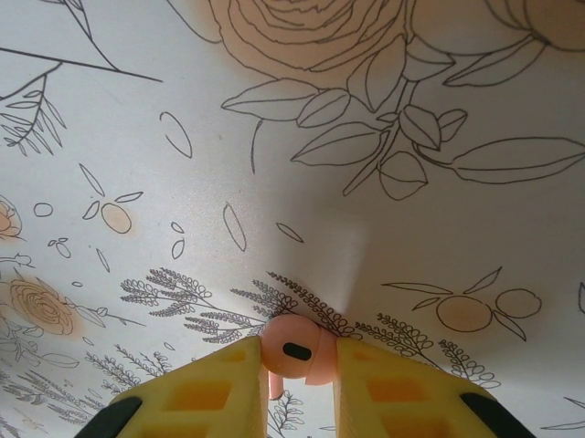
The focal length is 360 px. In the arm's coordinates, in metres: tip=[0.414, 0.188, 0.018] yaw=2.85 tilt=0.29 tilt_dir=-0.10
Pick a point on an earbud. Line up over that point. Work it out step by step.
Earbud: pixel (299, 349)
Going straight down, the gripper lands at: (299, 354)
Gap right in the picture: about 0.000 m
Gap up in the picture: about 0.005 m
Picture right, in the arm's axes = (cos(yaw), sin(yaw)) = (cos(2.85), sin(2.85)) = (-0.958, 0.287)
Picture up, in the arm's axes = (-sin(yaw), cos(yaw)) = (-0.287, -0.958)
Move = gap right * picture right + gap up * picture up = 0.000 * (-0.958, 0.287) + 0.005 * (-0.287, -0.958) = (-0.001, -0.005) m
Target = tip + move = (0.414, 0.188) + (-0.001, -0.005) = (0.413, 0.183) m
Length of the move = sqrt((-0.001)^2 + (-0.005)^2) = 0.005 m
Lined up before moving (within 0.02 m)? 0.005 < 0.02, so yes
